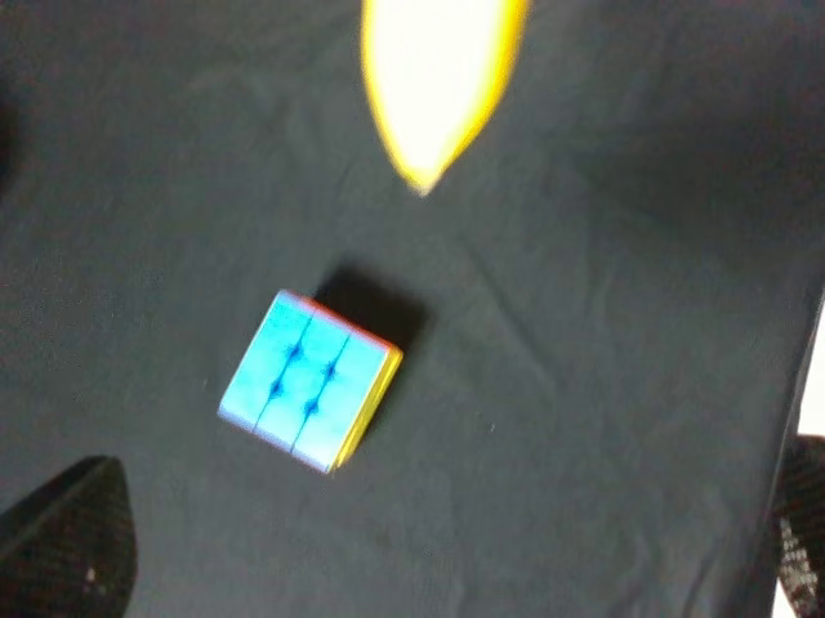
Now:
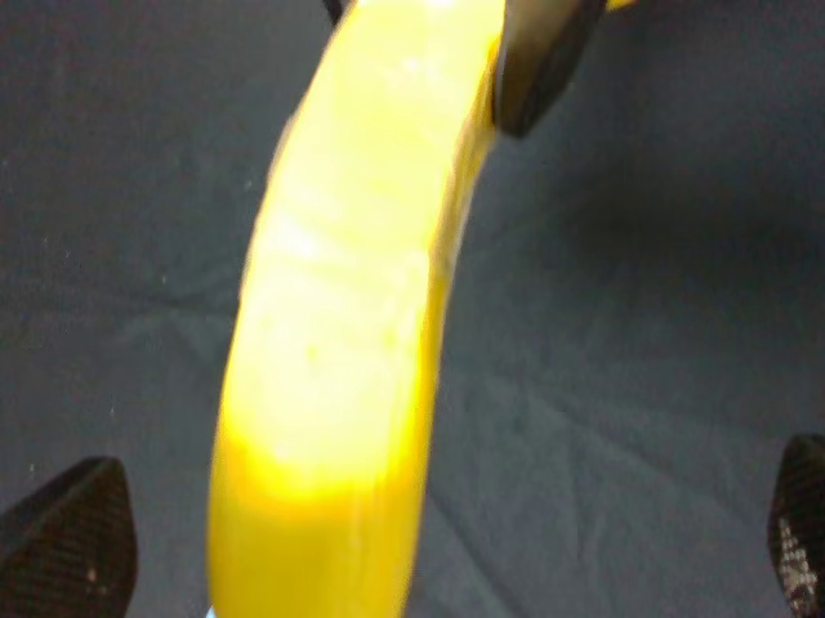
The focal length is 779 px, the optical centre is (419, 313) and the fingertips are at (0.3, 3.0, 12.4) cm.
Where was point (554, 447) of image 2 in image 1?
[576, 208]
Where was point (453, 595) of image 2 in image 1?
[475, 327]
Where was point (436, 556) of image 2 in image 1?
[464, 296]
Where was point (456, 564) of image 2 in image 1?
[481, 303]
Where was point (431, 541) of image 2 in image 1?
[461, 281]
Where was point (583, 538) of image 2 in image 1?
[593, 287]
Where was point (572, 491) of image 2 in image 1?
[587, 248]
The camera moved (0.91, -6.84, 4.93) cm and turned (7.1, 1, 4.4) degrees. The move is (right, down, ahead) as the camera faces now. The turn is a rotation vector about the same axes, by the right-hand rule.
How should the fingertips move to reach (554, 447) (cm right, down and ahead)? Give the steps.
In image 1: (576, 208)
Lens distortion: small
Corrected for the turn = (576, 208) rotated by (-7.1, -1, -4.4) degrees = (556, 294)
Shift in y = 294 - 447 = -153 px
Pixels from centre = 294 - 313 = -19 px
Depth = (focal length × move down - pixels from centre × move ahead) / shift = (779 × (-6.84) - (-19) × 4.93) / (-153) = (-5328.36 - (-93.67)) / (-153) = -5234.69 / (-153) = 34.2 cm
Right of the camera = (x - centre x) × depth / focal length = (554 - 419) × 34.2 / 779 = 5.9 cm
Down from the camera = (y - centre y) × depth / focal length = (447 - 313) × 34.2 / 779 = 5.9 cm
Offset = (right, down, depth) - fingertips = (5.9, 5.9, 34.2) - (0.3, 3.0, 12.4) = (5.6, 2.9, 21.8) cm
Between the fingers? no
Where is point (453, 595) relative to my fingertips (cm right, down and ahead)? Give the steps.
In image 1: (475, 327)
Lens distortion: small
Corrected for the turn = (475, 327) rotated by (-7.1, -1, -4.4) degrees = (466, 420)
Shift in y = 420 - 595 = -175 px
Pixels from centre = 420 - 313 = 107 px
Depth = (focal length × move down - pixels from centre × move ahead) / shift = (779 × (-6.84) - 107 × 4.93) / (-175) = (-5328.36 - 527.51) / (-175) = -5855.87 / (-175) = 33.5 cm
Right of the camera = (x - centre x) × depth / focal length = (453 - 419) × 33.5 / 779 = 1.5 cm
Down from the camera = (y - centre y) × depth / focal length = (595 - 313) × 33.5 / 779 = 12.1 cm
Offset = (right, down, depth) - fingertips = (1.5, 12.1, 33.5) - (0.3, 3.0, 12.4) = (1.2, 9.1, 21.1) cm
Between the fingers? no
